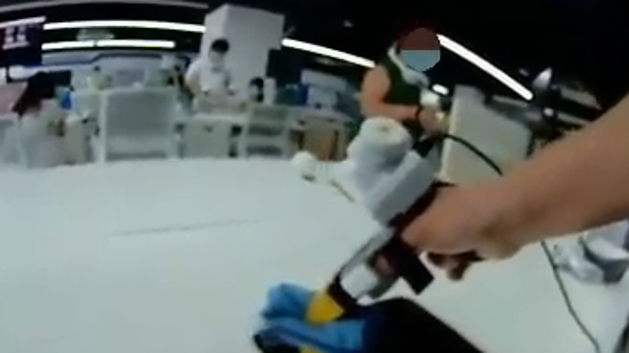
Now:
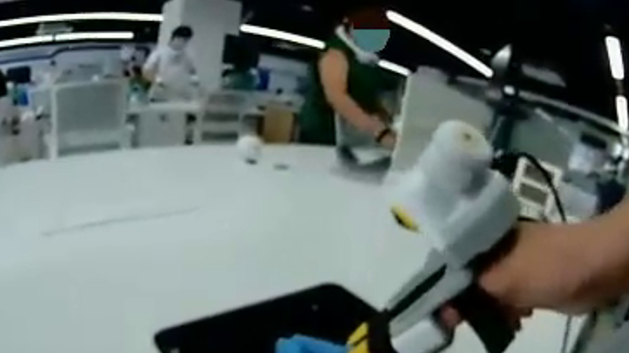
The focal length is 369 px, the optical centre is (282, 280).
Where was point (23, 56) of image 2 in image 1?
[65, 59]
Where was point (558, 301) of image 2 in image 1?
moved
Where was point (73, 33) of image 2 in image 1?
[114, 40]
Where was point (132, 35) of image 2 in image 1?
[173, 44]
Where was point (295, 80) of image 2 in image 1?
[334, 96]
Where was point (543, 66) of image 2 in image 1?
[581, 89]
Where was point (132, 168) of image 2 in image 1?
[194, 178]
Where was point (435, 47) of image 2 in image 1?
[479, 70]
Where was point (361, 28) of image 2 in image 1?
[409, 49]
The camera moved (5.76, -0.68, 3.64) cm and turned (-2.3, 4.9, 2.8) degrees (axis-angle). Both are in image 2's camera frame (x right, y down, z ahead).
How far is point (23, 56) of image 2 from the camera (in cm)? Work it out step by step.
Match in image 1: (65, 59)
Lens distortion: too large to triangulate
Depth ≈ 413.5 cm
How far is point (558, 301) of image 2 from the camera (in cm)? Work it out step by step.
Match in image 1: it moved, so can't triangulate
Depth ≈ 18.5 cm
